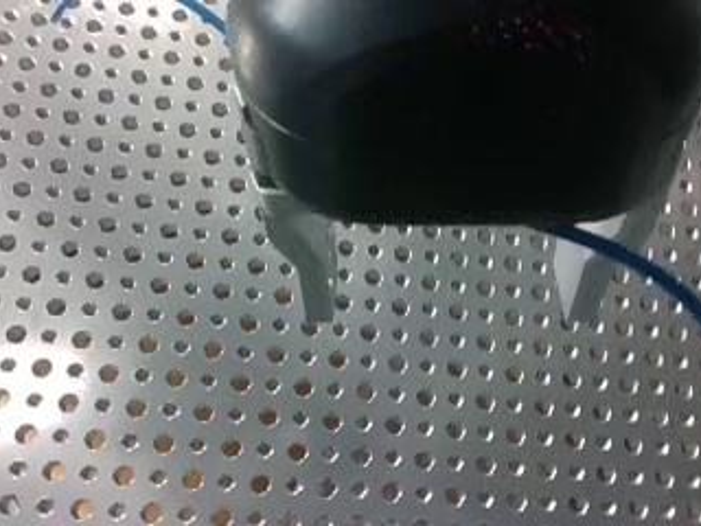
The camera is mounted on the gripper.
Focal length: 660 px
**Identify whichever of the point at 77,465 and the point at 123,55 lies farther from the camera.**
the point at 123,55

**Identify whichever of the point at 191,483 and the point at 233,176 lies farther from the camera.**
the point at 233,176

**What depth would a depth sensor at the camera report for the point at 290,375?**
30.3 cm

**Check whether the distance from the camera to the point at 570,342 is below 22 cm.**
no

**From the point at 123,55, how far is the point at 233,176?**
9.2 cm

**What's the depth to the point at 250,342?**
30.8 cm

